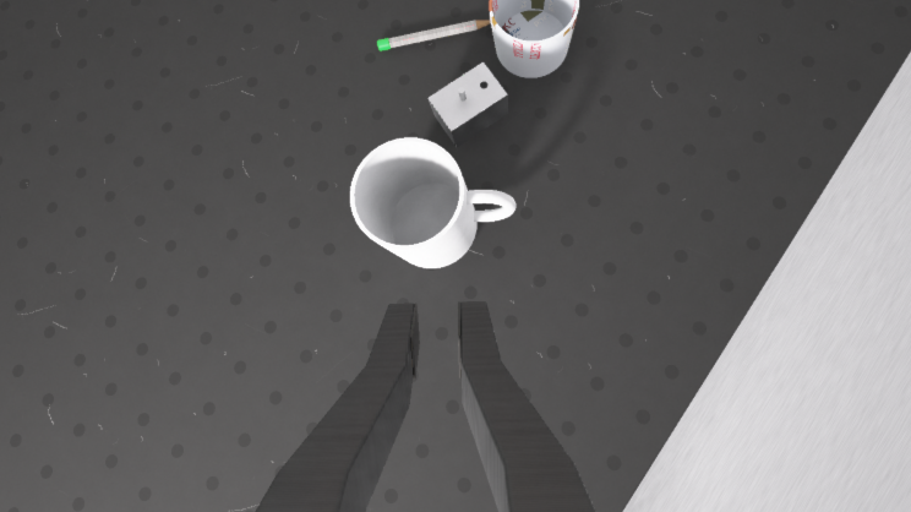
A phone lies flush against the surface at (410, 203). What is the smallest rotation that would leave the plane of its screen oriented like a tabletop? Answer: 0°
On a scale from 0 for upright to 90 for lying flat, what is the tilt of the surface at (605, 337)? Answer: 90°
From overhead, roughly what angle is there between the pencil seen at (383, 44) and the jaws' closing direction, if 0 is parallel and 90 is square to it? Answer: 8°
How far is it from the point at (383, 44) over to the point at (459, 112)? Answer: 0.126 m
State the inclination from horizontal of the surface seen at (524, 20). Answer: 0°
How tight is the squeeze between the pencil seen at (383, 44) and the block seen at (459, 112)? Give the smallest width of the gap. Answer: 0.057 m
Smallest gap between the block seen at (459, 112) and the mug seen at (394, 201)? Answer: 0.036 m
